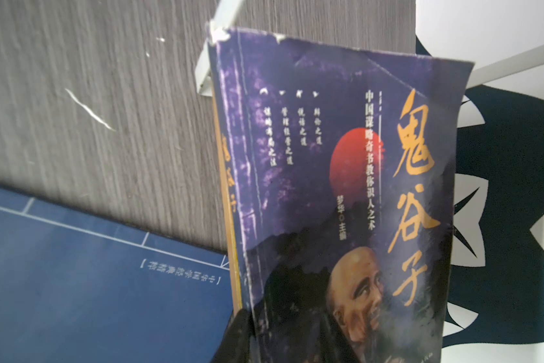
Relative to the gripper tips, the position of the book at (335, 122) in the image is higher.
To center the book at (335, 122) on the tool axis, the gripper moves 1.7 centimeters to the right and 7.3 centimeters up.
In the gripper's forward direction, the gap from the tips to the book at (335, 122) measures 3.4 centimeters.
